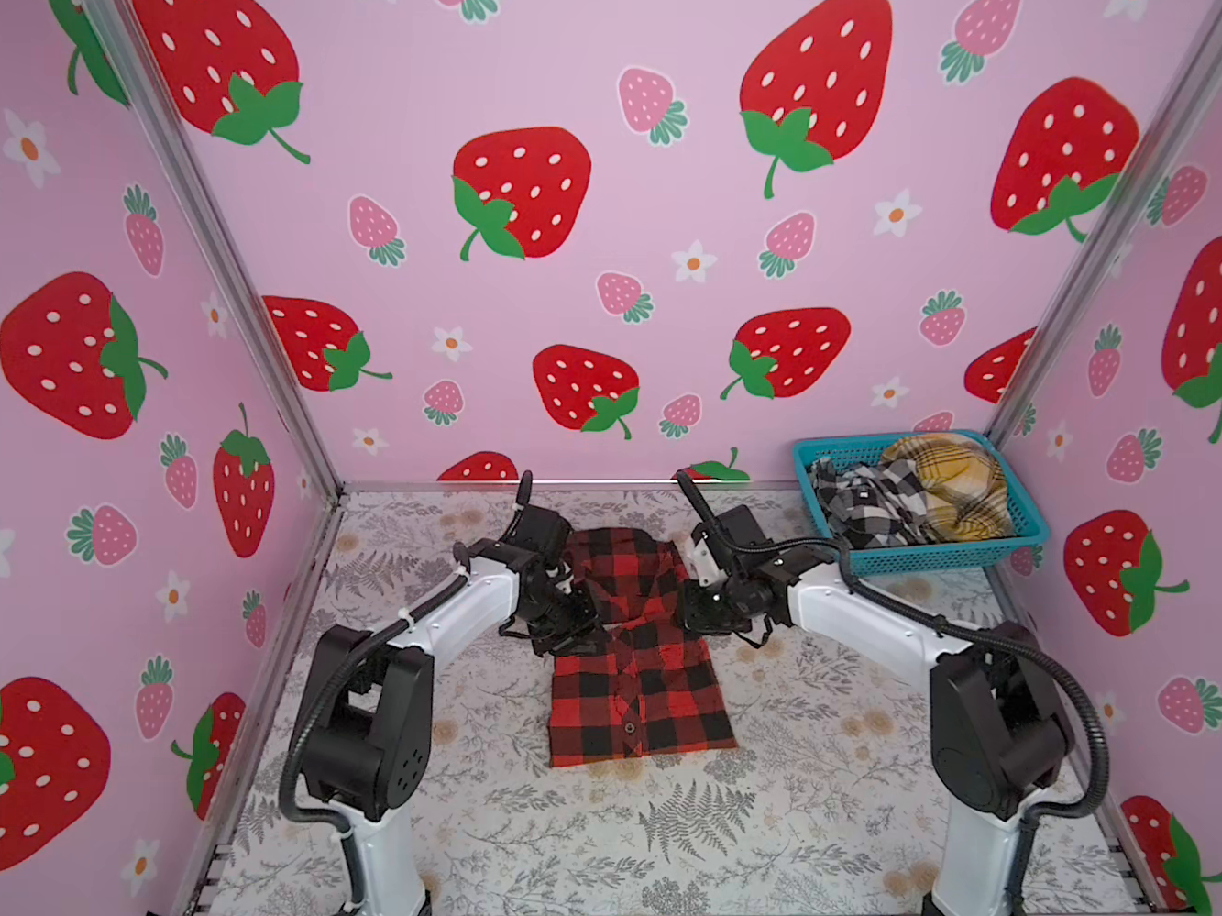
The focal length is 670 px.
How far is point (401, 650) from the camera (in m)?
0.526
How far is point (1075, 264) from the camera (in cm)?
94.6
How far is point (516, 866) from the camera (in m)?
0.827
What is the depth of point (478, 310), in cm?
100.5
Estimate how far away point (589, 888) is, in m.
0.808
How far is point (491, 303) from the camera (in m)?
0.988
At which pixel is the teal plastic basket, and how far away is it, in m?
(929, 501), 1.102 m
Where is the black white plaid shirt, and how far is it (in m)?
(883, 505), 1.076 m
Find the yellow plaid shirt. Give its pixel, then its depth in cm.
(966, 494), 108.7 cm
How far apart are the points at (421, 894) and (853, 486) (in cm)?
86.8
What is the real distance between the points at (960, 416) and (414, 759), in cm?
106.3
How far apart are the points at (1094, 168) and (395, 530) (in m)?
1.141
